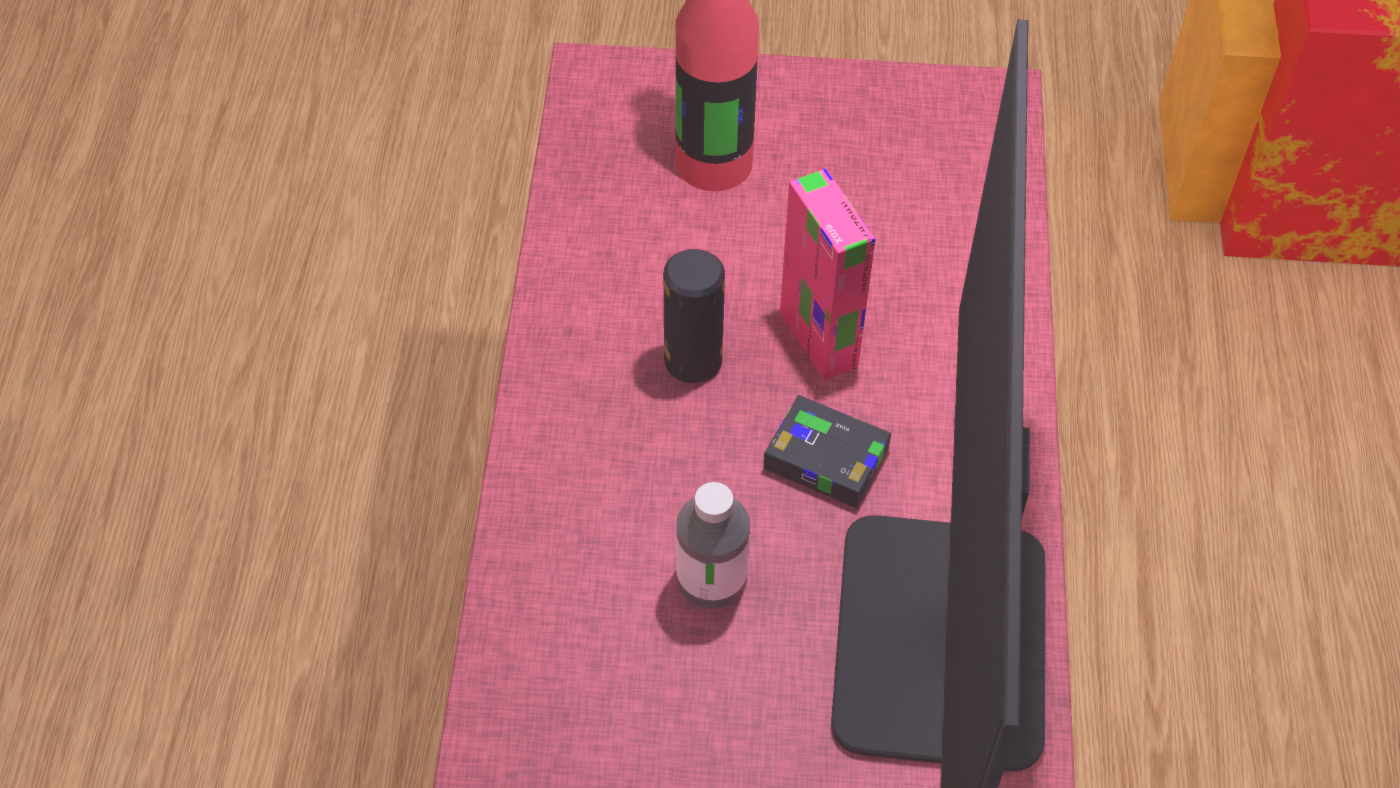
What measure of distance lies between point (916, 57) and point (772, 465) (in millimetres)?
1766

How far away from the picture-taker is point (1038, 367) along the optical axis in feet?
5.59

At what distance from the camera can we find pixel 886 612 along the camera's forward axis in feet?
5.08

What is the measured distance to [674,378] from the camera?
5.558 ft

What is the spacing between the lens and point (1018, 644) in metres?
1.06

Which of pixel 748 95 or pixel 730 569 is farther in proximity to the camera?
pixel 748 95

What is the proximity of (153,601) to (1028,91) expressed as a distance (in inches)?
56.77

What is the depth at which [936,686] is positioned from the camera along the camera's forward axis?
1509 mm

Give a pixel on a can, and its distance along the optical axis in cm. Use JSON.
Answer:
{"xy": [693, 315], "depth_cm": 160.4}

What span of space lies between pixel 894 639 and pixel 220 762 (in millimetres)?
1270

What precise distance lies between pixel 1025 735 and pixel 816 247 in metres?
0.44

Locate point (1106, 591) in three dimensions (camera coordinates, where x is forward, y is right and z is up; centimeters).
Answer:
(264.0, 57.4, -27.9)

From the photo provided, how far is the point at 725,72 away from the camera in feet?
5.55

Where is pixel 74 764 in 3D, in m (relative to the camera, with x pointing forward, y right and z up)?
(2.477, -0.829, -0.491)

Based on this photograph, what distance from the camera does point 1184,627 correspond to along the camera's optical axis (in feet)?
8.56

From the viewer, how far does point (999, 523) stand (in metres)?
1.15

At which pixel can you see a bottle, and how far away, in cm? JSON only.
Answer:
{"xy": [712, 547], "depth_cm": 148.4}

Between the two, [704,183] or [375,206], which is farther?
[375,206]

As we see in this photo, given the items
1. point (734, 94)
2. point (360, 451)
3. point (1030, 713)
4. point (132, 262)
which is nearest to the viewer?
point (1030, 713)
